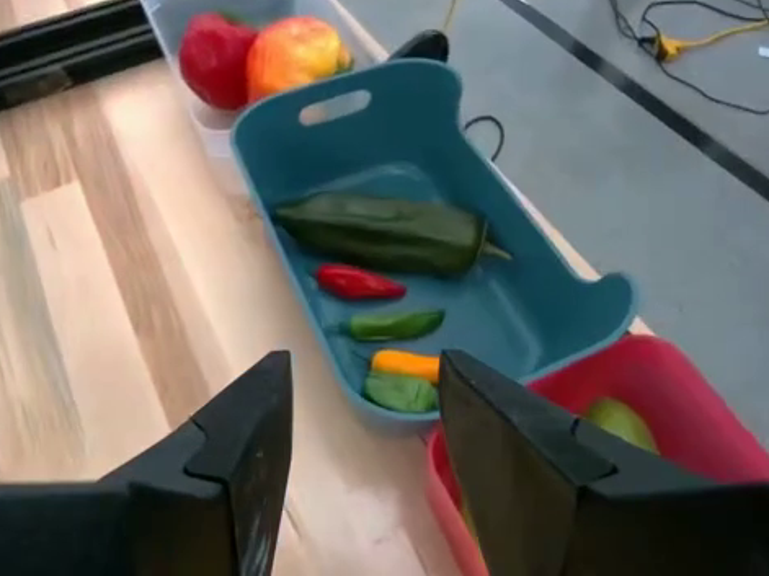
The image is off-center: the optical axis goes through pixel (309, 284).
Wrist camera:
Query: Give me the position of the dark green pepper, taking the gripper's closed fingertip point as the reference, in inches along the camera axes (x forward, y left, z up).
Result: (8.1, -1.1, 2.0)
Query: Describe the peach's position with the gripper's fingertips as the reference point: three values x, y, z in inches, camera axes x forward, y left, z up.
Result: (8.8, 0.9, 6.4)
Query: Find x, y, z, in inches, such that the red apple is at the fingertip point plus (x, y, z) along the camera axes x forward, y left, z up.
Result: (10.0, 3.2, 6.8)
